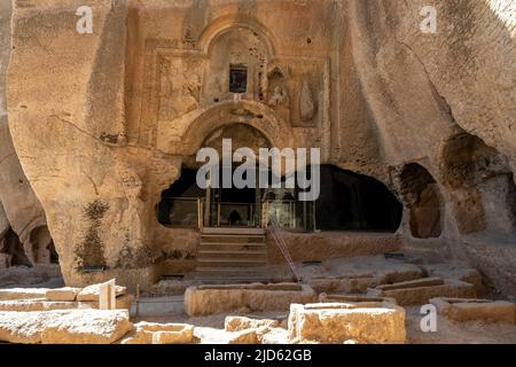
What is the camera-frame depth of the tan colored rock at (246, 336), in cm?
370.1
